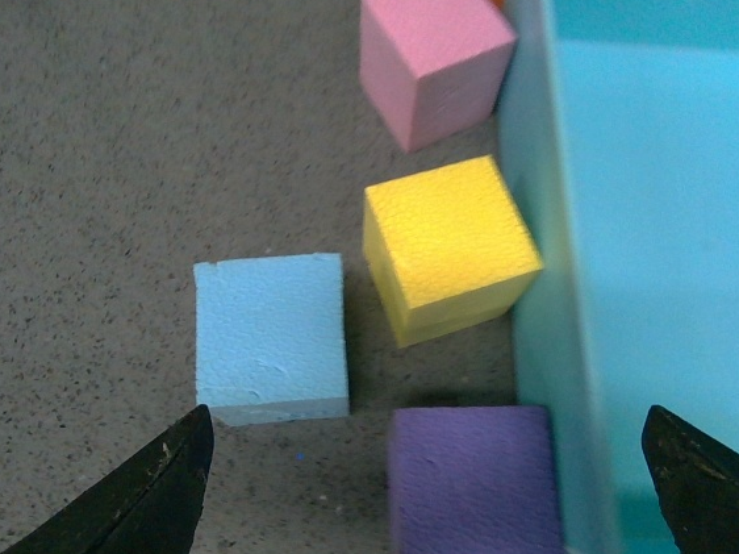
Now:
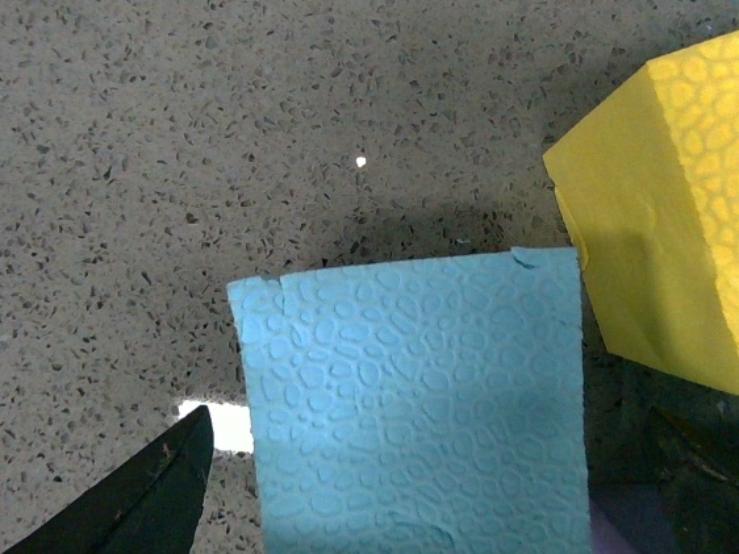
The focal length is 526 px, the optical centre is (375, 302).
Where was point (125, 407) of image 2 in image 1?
[116, 381]
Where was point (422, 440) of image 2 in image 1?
[272, 328]
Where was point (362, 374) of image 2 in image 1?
[248, 300]
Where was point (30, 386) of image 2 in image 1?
[57, 366]
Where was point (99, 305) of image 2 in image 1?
[110, 321]
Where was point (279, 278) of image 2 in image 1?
[216, 262]
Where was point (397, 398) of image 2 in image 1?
[262, 310]
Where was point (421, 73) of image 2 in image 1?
[301, 210]
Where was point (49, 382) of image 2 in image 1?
[70, 364]
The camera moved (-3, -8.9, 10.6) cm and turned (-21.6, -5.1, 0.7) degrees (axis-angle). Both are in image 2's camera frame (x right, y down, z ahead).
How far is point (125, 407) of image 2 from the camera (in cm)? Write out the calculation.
In image 1: (116, 381)
Lens distortion: small
With the camera's turn undone = (116, 381) rotated by (21.6, 5.1, -0.7) degrees = (169, 184)
Shift in y = 184 − 407 = -223 px
Pixels from centre = 184 − 302 = -118 px
Depth = (focal length × move down − pixels from centre × move ahead) / shift = (526 × (-8.9) − (-118) × 10.6) / (-223) = (-4681.4 − (-1250.8)) / (-223) = -3430.6 / (-223) = 15.4 cm
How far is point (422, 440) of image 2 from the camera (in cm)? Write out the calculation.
In image 1: (272, 328)
Lens distortion: small
With the camera's turn undone = (272, 328) rotated by (21.6, 5.1, -0.7) degrees = (315, 125)
Shift in y = 125 − 440 = -315 px
Pixels from centre = 125 − 302 = -177 px
Depth = (focal length × move down − pixels from centre × move ahead) / shift = (526 × (-8.9) − (-177) × 10.6) / (-315) = (-4681.4 − (-1876.2)) / (-315) = -2805.2 / (-315) = 8.9 cm
